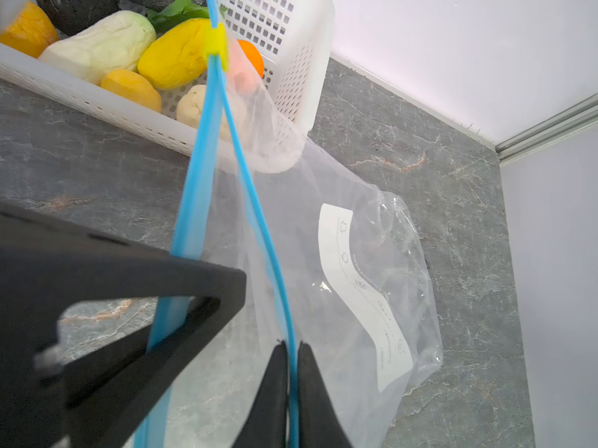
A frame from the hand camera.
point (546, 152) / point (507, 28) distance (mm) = 272
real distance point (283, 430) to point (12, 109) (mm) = 371
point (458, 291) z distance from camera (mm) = 418
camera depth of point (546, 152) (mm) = 532
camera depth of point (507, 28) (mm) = 399
